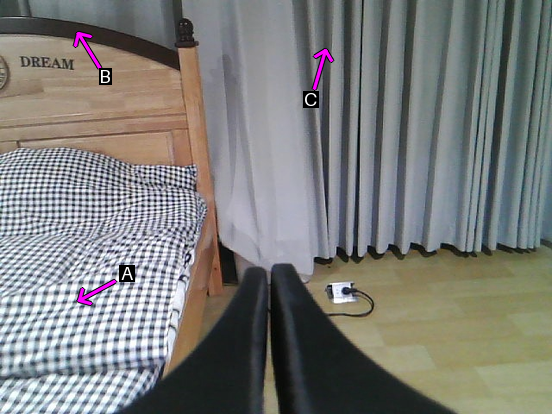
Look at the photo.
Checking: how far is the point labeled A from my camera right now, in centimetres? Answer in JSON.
{"value_cm": 86}
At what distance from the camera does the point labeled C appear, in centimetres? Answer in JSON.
{"value_cm": 177}
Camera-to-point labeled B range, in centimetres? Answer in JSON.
{"value_cm": 150}
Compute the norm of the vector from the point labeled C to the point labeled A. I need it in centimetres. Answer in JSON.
{"value_cm": 135}
